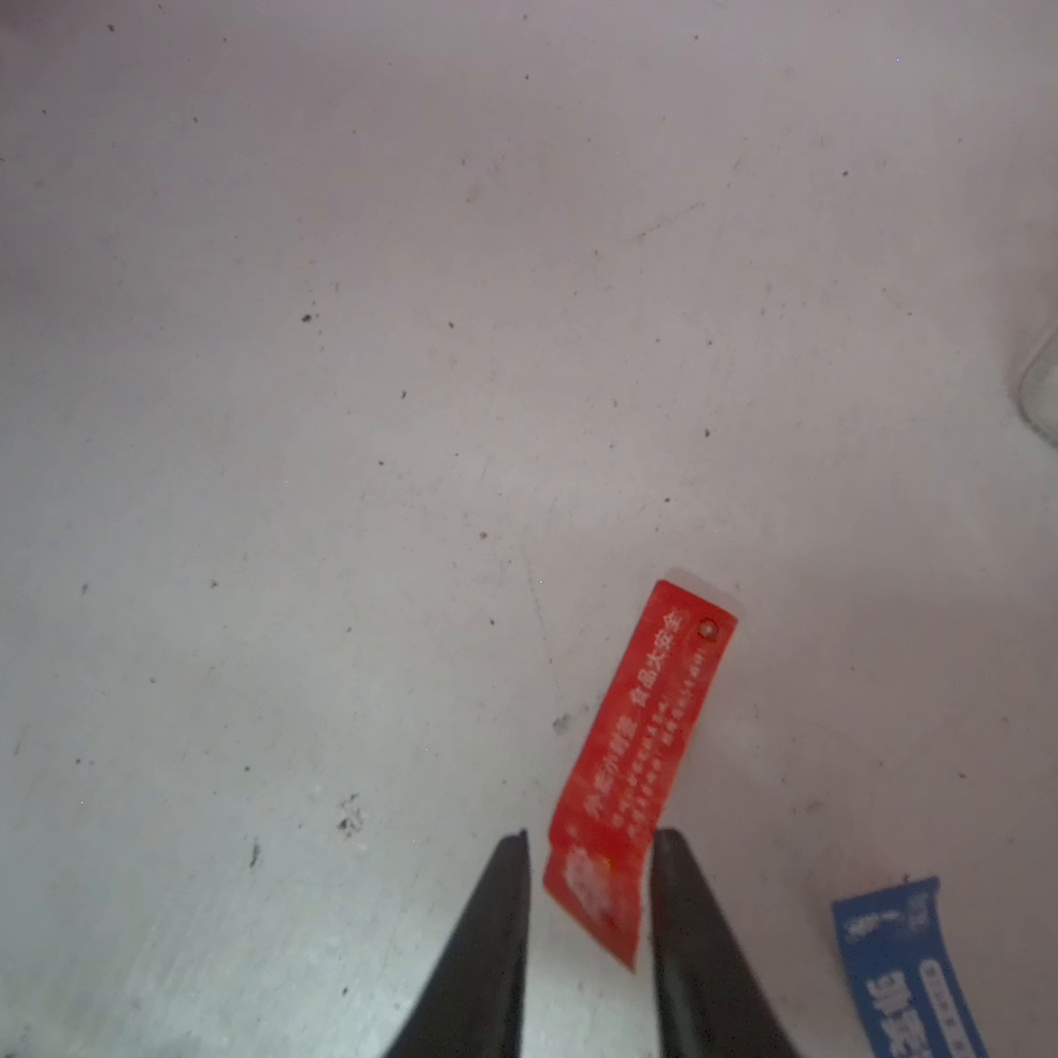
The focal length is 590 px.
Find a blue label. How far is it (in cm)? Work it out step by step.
Location: (904, 970)
Edge pixels: (851, 996), (953, 967)
Size in the image = sqrt((953 - 851)**2 + (996 - 967)**2) = 106 px
Actual size ~ 2.2 cm
Depth = focal length * actual size / size in the image = 590 * 2.2 / 106 = 12.2 cm
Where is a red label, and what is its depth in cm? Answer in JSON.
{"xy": [641, 732], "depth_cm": 13.5}
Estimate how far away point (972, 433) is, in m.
0.146
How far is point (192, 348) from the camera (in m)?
0.173
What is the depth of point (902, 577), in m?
0.140
